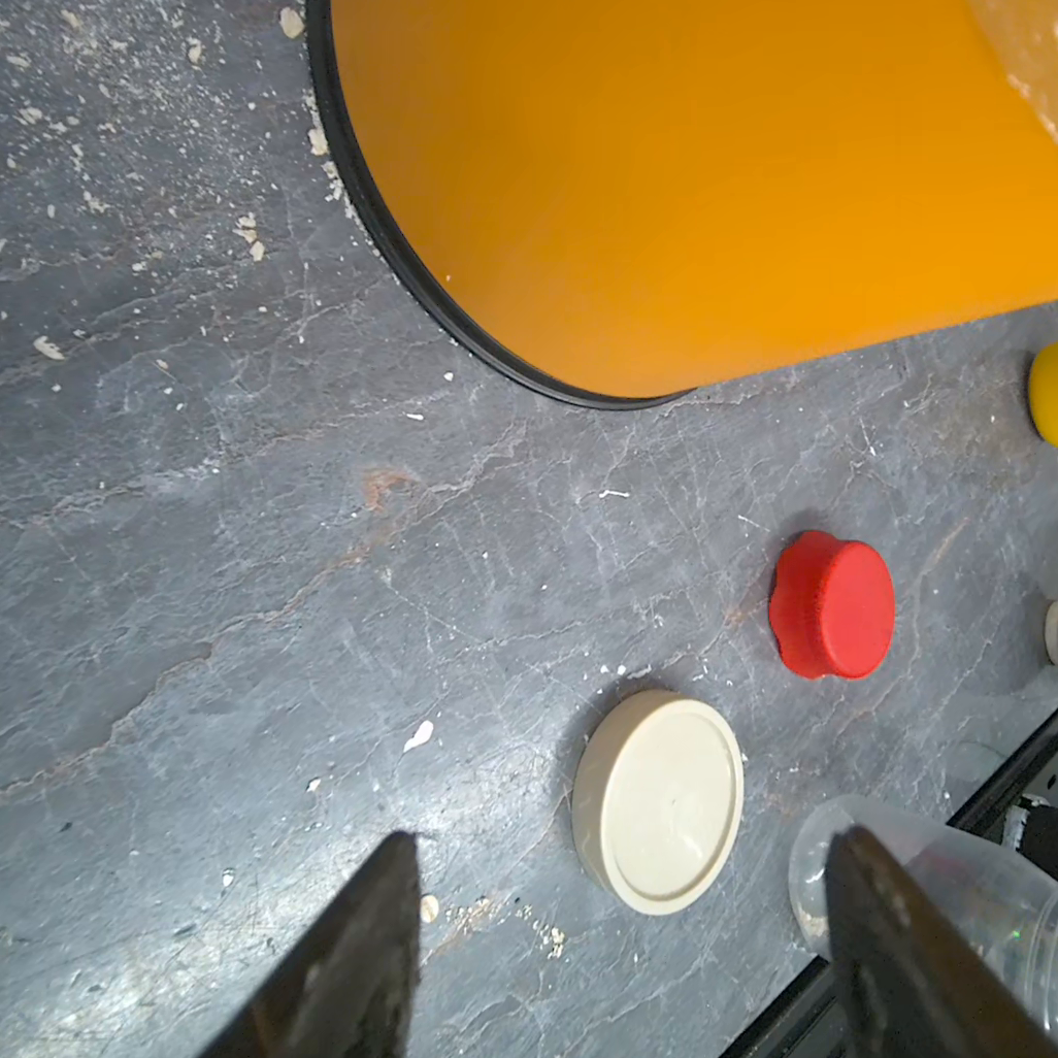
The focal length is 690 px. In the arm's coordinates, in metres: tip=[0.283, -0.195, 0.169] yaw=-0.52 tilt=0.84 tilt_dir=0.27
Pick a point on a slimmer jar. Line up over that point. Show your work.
Slimmer jar: pixel (1045, 937)
Where the gripper would land: (313, 665)
Offset right in the image: about 0.249 m
Offset up in the image: about -0.113 m
Image right, in the arm's axes = (cos(yaw), sin(yaw)) = (cos(-0.52), sin(-0.52)) = (0.868, -0.497)
Image up, in the arm's axes = (-sin(yaw), cos(yaw)) = (0.497, 0.868)
Move = offset right * image right + offset up * image up = 0.249 * (0.868, -0.497) + (-0.113) * (0.497, 0.868) = (0.160, -0.222) m
New position = tip + move = (0.283, -0.195) + (0.160, -0.222) = (0.443, -0.417) m
Length of the move = sqrt(0.160^2 + (-0.222)^2) = 0.274 m
Already lined up (within 0.02 m)? 0.274 >= 0.02, so no
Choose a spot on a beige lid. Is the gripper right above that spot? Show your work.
Beige lid: pixel (660, 803)
Where the gripper would land: (313, 665)
Offset right in the image: about 0.130 m
Offset up in the image: about -0.065 m
Image right, in the arm's axes = (cos(yaw), sin(yaw)) = (cos(-0.52), sin(-0.52)) = (0.868, -0.497)
Image up, in the arm's axes = (-sin(yaw), cos(yaw)) = (0.497, 0.868)
Move = offset right * image right + offset up * image up = 0.130 * (0.868, -0.497) + (-0.065) * (0.497, 0.868) = (0.081, -0.121) m
New position = tip + move = (0.283, -0.195) + (0.081, -0.121) = (0.364, -0.316) m
Length of the move = sqrt(0.081^2 + (-0.121)^2) = 0.146 m
Lined up (within 0.02 m)? 0.146 >= 0.02, so no
